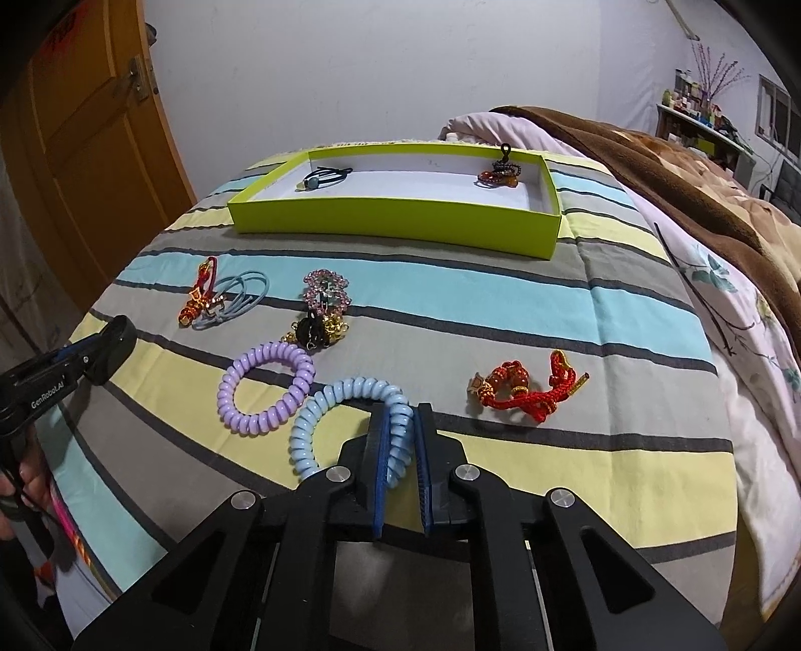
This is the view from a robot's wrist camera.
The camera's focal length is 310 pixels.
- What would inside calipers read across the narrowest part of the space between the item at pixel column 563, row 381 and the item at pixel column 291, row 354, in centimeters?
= 7.2
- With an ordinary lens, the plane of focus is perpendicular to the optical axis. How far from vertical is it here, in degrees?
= 48
